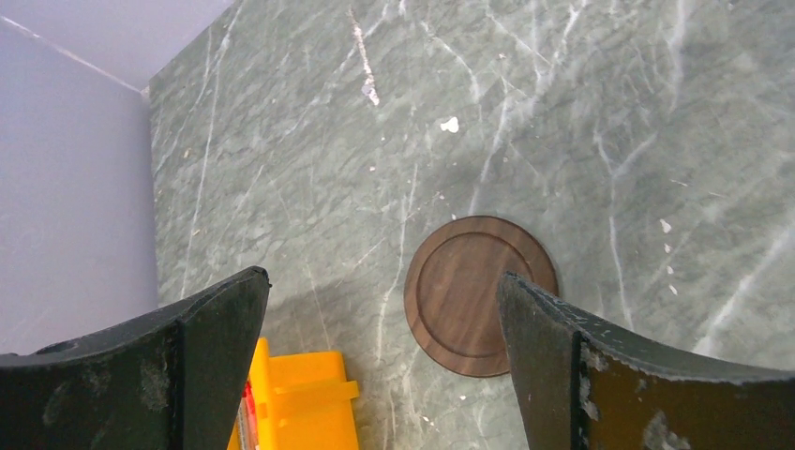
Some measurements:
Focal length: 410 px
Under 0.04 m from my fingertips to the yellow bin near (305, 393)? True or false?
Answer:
False
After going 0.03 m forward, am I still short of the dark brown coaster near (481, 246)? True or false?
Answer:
True
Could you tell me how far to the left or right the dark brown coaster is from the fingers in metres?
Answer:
Right 0.054 m
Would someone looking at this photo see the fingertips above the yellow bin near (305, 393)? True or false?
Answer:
True
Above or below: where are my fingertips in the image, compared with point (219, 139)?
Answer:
Below
